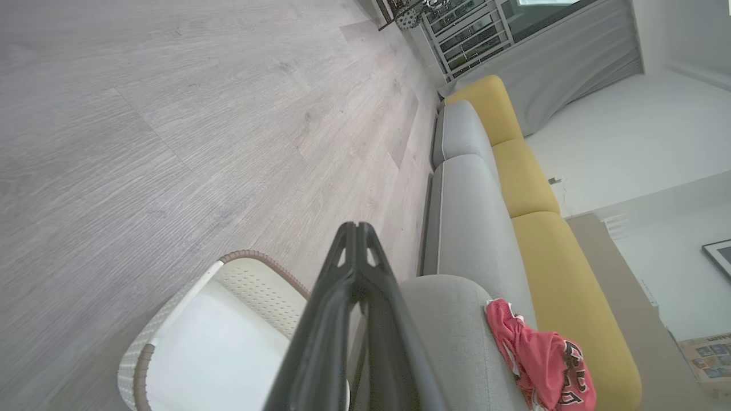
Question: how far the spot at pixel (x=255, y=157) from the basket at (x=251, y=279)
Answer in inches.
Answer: About 13.4 inches apart.

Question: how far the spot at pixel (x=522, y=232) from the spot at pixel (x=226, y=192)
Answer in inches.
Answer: About 73.2 inches apart.

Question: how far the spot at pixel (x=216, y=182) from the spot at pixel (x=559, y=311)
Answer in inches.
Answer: About 61.3 inches apart.

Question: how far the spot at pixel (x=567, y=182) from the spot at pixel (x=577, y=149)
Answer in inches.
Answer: About 21.2 inches apart.

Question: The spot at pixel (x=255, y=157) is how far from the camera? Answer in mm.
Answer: 680 millimetres, roughly.

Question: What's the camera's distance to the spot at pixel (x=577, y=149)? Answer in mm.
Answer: I'd estimate 2695 millimetres.

